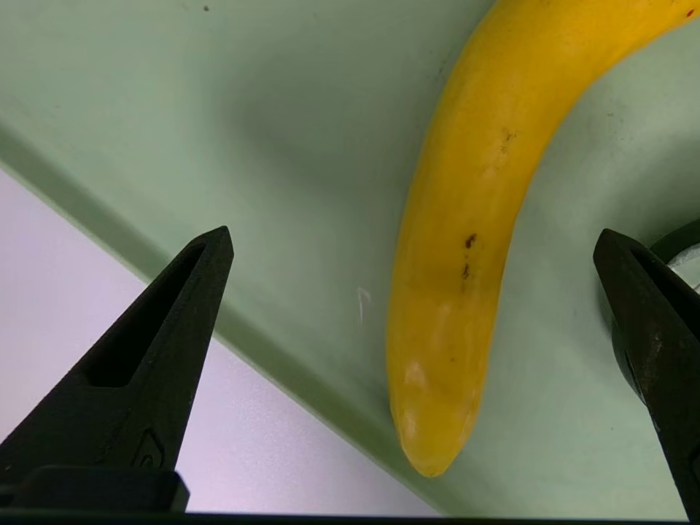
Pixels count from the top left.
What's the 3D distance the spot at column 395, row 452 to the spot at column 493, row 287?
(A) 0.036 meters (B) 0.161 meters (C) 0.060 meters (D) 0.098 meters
(D) 0.098 meters
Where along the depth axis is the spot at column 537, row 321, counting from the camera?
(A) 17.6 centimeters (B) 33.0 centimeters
(A) 17.6 centimeters
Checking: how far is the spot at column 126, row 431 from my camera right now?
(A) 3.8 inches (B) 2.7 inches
(B) 2.7 inches
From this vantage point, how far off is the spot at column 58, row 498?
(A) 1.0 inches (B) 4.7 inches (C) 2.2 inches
(C) 2.2 inches
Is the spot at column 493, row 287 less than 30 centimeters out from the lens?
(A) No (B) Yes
(B) Yes
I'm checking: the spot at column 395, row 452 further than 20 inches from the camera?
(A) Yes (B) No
(B) No
